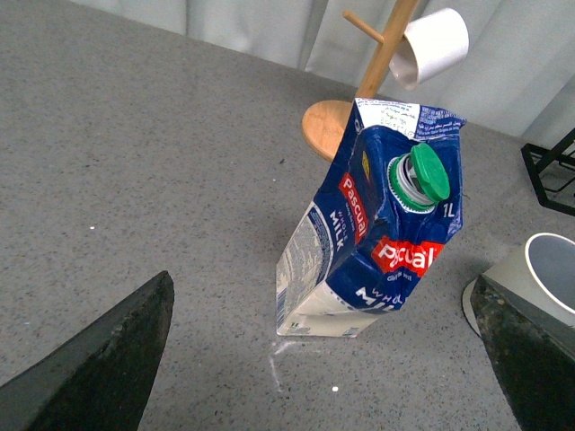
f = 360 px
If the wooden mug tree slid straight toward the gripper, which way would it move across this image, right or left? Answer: Left.
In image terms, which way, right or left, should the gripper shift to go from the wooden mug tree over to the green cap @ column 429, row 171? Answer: Right.
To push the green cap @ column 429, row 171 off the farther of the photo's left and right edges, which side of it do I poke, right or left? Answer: Right.
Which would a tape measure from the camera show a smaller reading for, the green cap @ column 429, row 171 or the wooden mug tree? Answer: The green cap.
